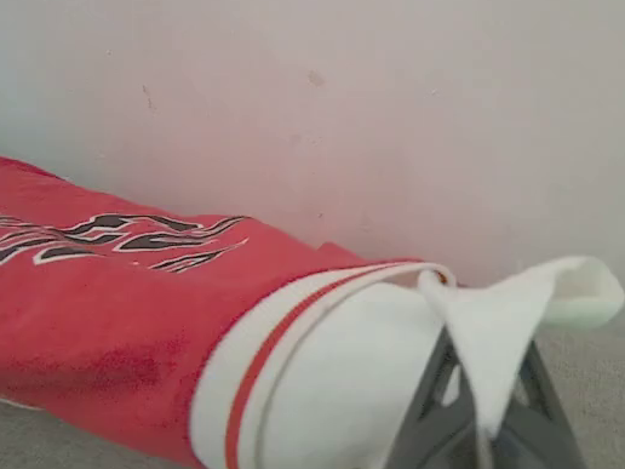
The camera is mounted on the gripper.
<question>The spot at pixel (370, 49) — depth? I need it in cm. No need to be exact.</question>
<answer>About 34 cm.</answer>
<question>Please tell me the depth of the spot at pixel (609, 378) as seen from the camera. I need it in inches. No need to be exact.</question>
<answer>Roughly 10 in from the viewpoint.</answer>
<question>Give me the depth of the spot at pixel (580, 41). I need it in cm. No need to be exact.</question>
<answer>About 28 cm from the camera.</answer>
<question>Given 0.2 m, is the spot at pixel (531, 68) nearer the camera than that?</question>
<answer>Nope.</answer>
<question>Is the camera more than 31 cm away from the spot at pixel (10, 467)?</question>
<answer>Nope.</answer>
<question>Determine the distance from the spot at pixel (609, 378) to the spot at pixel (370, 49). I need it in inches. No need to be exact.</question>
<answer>Best guess: 9 in.</answer>
